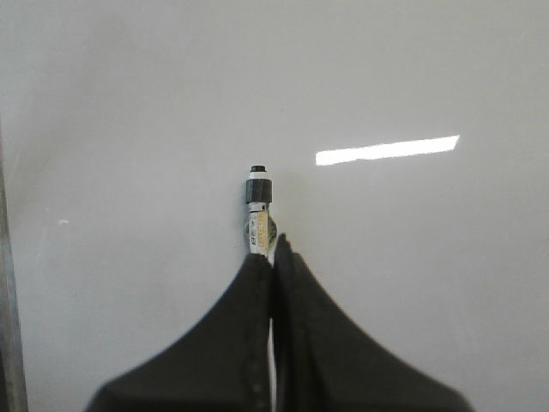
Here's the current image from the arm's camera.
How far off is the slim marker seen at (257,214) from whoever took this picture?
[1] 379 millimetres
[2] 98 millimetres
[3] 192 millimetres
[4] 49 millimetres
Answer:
[1] 379 millimetres
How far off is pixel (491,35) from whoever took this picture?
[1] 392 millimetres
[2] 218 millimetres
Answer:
[1] 392 millimetres
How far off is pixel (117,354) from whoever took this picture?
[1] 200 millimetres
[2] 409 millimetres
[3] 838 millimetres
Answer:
[2] 409 millimetres
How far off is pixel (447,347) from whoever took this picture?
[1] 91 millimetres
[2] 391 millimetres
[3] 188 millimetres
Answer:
[2] 391 millimetres
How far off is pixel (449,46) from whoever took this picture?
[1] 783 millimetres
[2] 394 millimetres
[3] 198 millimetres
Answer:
[2] 394 millimetres
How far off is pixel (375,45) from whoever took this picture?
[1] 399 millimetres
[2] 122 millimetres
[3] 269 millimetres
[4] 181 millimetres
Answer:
[1] 399 millimetres
